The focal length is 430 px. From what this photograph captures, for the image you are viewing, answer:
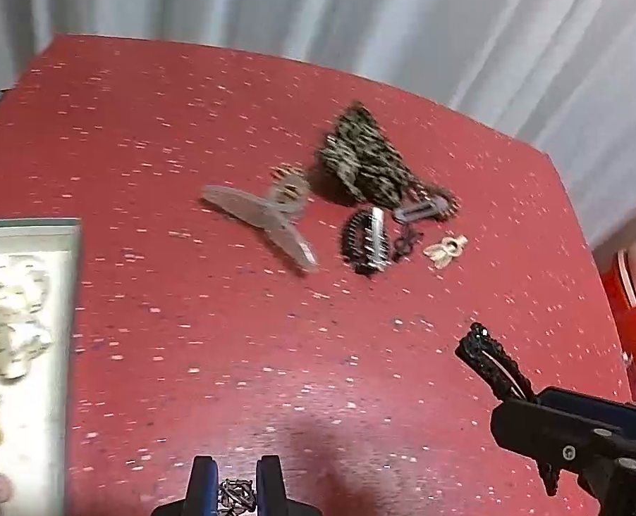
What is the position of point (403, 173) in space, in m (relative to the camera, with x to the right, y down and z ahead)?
(0.082, -0.082, 0.405)

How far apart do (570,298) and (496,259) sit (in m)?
0.121

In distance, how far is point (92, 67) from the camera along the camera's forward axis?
0.432m

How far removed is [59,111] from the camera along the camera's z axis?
37.3 cm

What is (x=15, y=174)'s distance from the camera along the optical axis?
31.3 centimetres

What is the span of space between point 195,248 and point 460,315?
0.230 metres

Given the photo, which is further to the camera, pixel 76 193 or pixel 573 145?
pixel 573 145

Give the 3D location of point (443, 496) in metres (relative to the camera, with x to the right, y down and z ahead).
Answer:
(0.098, 0.164, 0.271)

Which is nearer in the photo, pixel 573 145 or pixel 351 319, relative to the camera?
pixel 351 319

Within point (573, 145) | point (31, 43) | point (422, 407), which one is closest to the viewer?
point (422, 407)

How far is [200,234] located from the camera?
0.332 meters

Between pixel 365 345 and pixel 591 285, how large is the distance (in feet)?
1.218

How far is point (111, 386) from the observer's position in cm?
24.2

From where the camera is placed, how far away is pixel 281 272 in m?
0.334

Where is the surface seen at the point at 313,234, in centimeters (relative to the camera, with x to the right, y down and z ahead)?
(-0.3, -2.0, 36.6)

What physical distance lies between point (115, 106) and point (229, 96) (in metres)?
0.122

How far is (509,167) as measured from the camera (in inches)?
22.35

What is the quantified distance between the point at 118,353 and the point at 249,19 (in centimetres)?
65.0

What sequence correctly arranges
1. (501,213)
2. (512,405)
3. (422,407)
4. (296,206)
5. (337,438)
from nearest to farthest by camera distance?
(512,405) → (337,438) → (422,407) → (296,206) → (501,213)

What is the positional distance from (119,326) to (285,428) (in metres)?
0.131

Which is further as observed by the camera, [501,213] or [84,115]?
[501,213]

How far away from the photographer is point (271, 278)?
0.327m

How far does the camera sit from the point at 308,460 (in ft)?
0.841
